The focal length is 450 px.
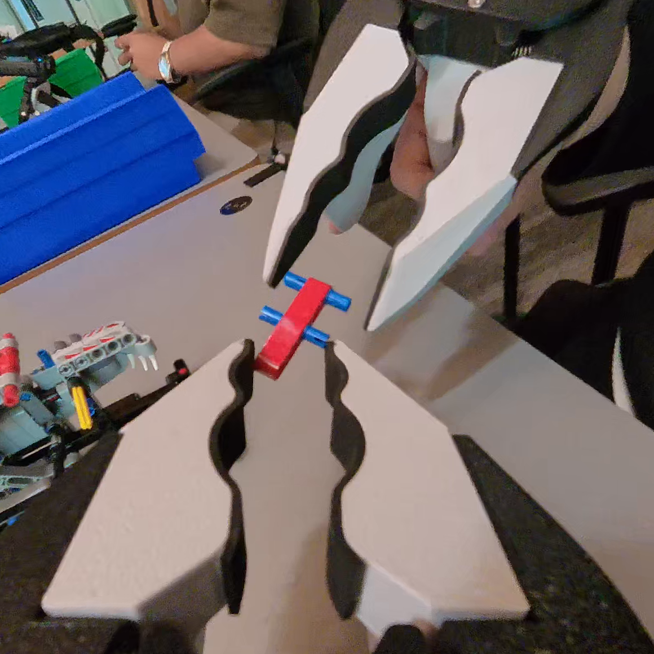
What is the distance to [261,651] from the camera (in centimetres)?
15.2

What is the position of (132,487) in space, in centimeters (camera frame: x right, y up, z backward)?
(-3.6, -3.0, -7.6)

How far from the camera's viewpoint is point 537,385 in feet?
0.71

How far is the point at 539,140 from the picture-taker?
0.523 ft

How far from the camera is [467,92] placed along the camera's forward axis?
0.561ft

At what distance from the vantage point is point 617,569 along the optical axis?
0.496 ft

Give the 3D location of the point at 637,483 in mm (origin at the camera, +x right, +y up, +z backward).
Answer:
(114, -60, -173)

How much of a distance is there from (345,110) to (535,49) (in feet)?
0.21

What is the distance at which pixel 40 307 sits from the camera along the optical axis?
0.42 metres

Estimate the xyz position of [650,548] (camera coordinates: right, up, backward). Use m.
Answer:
(0.108, -0.077, -0.155)

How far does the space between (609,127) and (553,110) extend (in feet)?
0.42

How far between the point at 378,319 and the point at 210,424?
0.08 metres

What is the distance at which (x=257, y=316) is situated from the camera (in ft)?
1.04

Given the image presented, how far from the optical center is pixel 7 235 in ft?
1.55

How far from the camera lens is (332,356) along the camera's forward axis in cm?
12.5
